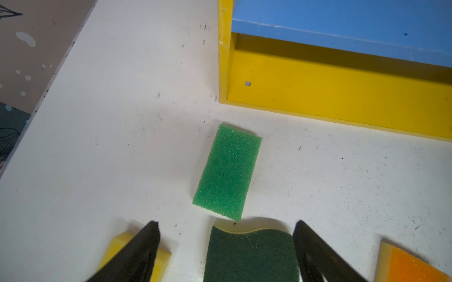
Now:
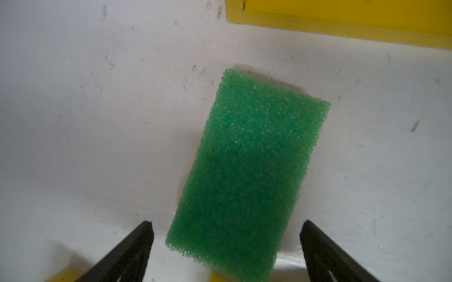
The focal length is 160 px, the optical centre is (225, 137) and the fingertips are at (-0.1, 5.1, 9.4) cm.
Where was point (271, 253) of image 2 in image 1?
[242, 202]
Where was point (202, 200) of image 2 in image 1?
[210, 179]
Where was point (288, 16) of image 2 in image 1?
[245, 103]
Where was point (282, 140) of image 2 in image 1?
[244, 152]
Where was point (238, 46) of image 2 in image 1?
[224, 113]
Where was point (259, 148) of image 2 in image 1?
[235, 156]
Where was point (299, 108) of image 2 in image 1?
[250, 139]
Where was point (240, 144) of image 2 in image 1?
[227, 154]
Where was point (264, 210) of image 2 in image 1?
[238, 183]
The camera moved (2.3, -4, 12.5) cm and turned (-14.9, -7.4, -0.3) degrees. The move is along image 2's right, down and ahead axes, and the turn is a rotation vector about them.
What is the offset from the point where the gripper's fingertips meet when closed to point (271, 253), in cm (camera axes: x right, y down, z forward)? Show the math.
Same point in image 1: (242, 202)
Lens distortion: small
Corrected for the turn = (242, 202) rotated by (14.9, 7.4, 0.3) degrees = (261, 158)
Parallax in y = 158 - 253 = -95 px
Pixels from centre = 158 - 137 = 21 px
Depth = (focal length * move down - pixels from centre * move ahead) / parallax = (160 * (-4) - 21 * 12.5) / (-95) = (-640 - 262.5) / (-95) = -902.5 / (-95) = 9.5 cm
Right of the camera ~ 2.8 cm
Down from the camera ~ 6.5 cm
From the fingertips = (right, down, depth) - fingertips = (2.8, 6.5, 9.5) - (-0.1, 5.1, 9.4) = (2.9, 1.4, 0.1) cm
Between the fingers? maybe
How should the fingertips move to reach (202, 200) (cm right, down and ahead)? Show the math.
Same point in image 1: (210, 179)
Lens distortion: small
Corrected for the turn = (210, 179) rotated by (14.9, 7.4, 0.3) degrees = (231, 136)
Parallax in y = 136 - 200 = -64 px
Pixels from centre = 136 - 137 = -1 px
Depth = (focal length * move down - pixels from centre * move ahead) / parallax = (160 * (-4) - (-1) * 12.5) / (-64) = (-640 - (-12.5)) / (-64) = -627.5 / (-64) = 9.8 cm
Right of the camera ~ -1.4 cm
Down from the camera ~ 3.6 cm
From the fingertips = (right, down, depth) - fingertips = (-1.4, 3.6, 9.8) - (-0.1, 5.1, 9.4) = (-1.3, -1.5, 0.4) cm
Between the fingers? maybe
